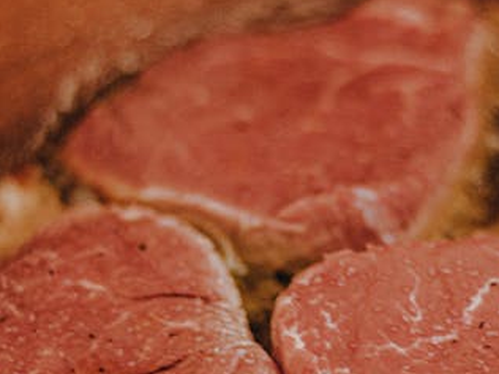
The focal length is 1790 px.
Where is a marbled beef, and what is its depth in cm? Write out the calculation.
Pixel: (300, 131)
Opposite edges: (73, 172), (480, 97)
Size in the image = √((480 − 73)² + (172 − 97)²) = 414 px
True size ≈ 9.5 cm
Depth = focal length × true size ÷ size in the image = 1790 × 9.5 ÷ 414 = 41.1 cm
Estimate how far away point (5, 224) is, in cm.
40.4
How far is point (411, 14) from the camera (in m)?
0.437
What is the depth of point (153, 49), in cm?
44.2
